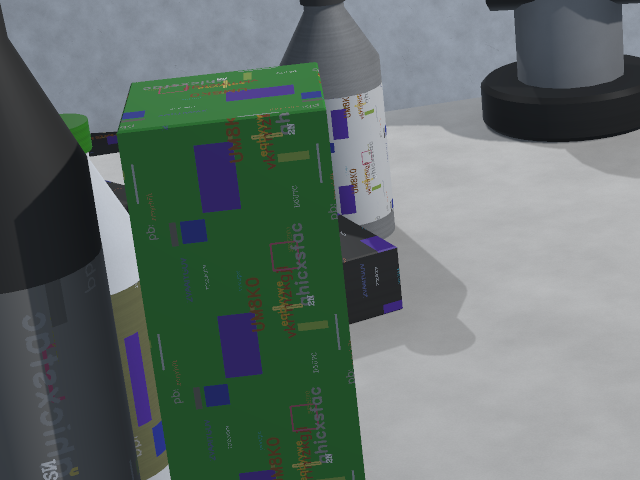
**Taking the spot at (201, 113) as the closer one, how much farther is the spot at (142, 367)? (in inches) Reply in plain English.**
Subtracting the depth of the spot at (201, 113) from that of the spot at (142, 367) gives 5.2 inches.

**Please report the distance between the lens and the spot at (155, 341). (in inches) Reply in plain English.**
In camera coordinates, the spot at (155, 341) has a depth of 22.3 inches.

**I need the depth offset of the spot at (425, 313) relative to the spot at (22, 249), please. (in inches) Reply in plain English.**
Along the optical axis, the spot at (425, 313) lies beyond the spot at (22, 249) by 12.6 inches.

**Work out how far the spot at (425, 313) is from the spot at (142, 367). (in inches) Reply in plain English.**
From the spot at (425, 313) to the spot at (142, 367) it is 9.5 inches.

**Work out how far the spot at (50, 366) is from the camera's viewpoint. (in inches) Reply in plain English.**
The spot at (50, 366) is at a depth of 22.6 inches.

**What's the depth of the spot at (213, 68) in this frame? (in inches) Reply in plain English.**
The camera sees the spot at (213, 68) at a depth of 139.0 inches.

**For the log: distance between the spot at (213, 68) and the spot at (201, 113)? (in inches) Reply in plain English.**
The vector from the spot at (213, 68) to the spot at (201, 113) has a length of 118.5 inches.

